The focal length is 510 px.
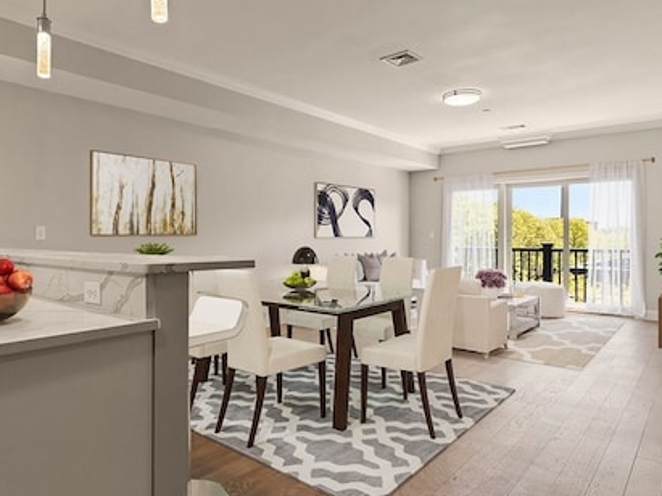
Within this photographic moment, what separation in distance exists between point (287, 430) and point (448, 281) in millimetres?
1270

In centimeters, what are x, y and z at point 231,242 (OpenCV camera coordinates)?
(-113, -6, 557)

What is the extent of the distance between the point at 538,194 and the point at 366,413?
5914 millimetres

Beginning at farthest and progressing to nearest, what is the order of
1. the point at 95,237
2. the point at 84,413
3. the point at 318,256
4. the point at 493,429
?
the point at 318,256 → the point at 95,237 → the point at 493,429 → the point at 84,413

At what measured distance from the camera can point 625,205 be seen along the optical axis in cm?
711

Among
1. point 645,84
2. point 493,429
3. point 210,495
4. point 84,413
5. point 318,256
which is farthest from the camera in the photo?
point 318,256

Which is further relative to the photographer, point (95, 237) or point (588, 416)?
point (95, 237)

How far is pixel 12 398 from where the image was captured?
1152 mm

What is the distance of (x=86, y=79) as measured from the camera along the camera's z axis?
11.7 ft

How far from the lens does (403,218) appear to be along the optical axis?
883 centimetres

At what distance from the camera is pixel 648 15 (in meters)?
3.63

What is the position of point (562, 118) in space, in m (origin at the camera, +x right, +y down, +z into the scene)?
(2.83, -1.61, 6.59)

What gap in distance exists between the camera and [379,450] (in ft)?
8.78

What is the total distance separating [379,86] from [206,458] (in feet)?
12.2

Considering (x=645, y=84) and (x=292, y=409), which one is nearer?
(x=292, y=409)

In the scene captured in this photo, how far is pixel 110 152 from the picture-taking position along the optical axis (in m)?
4.30

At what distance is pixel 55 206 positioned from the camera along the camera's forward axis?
3887mm

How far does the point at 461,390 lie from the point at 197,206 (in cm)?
306

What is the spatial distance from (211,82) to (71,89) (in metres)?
1.22

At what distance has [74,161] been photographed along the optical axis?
4.02 metres

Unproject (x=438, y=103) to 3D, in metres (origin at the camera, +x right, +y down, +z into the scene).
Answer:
(1.14, -1.57, 5.64)

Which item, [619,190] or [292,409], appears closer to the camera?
[292,409]

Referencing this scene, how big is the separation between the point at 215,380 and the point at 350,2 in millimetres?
2837
